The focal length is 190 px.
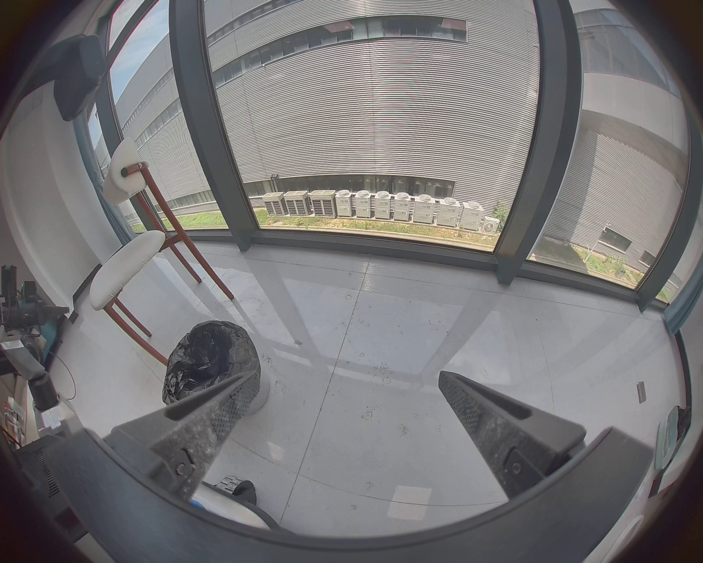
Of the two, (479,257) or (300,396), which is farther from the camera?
(479,257)

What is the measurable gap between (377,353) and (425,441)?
30.1 cm

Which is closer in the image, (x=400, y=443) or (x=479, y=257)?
(x=400, y=443)

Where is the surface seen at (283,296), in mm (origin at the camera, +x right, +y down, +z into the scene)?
(-289, 61, 789)

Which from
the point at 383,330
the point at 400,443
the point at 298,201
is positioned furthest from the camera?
the point at 298,201

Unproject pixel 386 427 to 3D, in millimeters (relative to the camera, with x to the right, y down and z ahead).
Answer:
(100, 400, 443)

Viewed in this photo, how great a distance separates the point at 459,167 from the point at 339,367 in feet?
2.877

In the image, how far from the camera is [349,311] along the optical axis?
718 mm

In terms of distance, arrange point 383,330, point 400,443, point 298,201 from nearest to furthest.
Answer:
1. point 400,443
2. point 383,330
3. point 298,201

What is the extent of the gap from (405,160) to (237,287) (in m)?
0.957

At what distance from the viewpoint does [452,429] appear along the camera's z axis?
16.17 inches

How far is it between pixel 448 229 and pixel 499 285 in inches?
14.03

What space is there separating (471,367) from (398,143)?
86.1 cm

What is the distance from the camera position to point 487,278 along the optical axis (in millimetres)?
765

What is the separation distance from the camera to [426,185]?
2.408 ft

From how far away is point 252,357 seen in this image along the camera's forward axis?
41.7 centimetres

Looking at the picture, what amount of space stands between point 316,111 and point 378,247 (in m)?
0.675

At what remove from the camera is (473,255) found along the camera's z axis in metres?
0.801

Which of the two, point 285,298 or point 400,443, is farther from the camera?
point 285,298

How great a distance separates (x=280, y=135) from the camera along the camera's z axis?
73.4 cm

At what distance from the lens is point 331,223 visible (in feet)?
3.275

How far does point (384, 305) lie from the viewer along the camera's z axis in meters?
0.723

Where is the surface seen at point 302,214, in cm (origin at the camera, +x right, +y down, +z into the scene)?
(-27.2, -38.2, 101.6)
